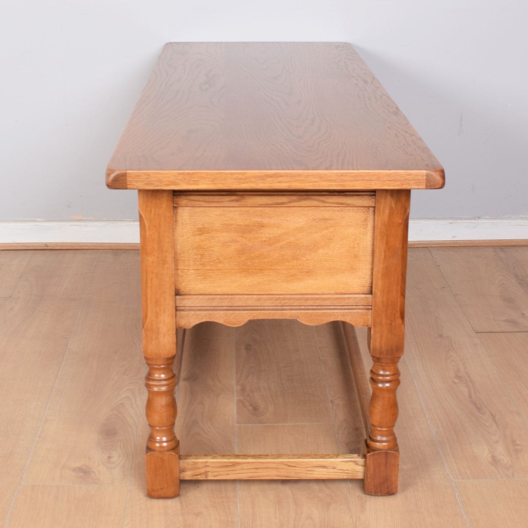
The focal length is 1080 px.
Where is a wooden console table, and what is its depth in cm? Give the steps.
Pixel: (271, 226)
Edge pixels: (262, 42), (284, 477)
Size in the image = sqrt((284 - 262)^2 + (477 - 42)^2) = 436 px
Actual size: about 66.8 cm
Distance from the camera = focal length * actual size / size in the image = 1080 * 66.8 / 436 = 165.5 cm
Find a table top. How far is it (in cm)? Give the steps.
Pixel: (268, 124)
Edge pixels: (130, 118), (418, 135)
Size in the image = sqrt((418 - 130)^2 + (135 - 118)^2) = 289 px
Actual size: about 47.4 cm
Distance from the camera = focal length * actual size / size in the image = 1080 * 47.4 / 289 = 177.1 cm
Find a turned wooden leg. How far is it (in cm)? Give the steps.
Pixel: (159, 340)
Edge pixels: (155, 190), (163, 497)
Size in the image = sqrt((163 - 155)^2 + (497 - 190)^2) = 307 px
Actual size: about 47.3 cm
Distance from the camera = focal length * actual size / size in the image = 1080 * 47.3 / 307 = 166.4 cm
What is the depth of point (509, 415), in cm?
198.0
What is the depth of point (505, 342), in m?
2.237
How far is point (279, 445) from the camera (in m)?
1.896
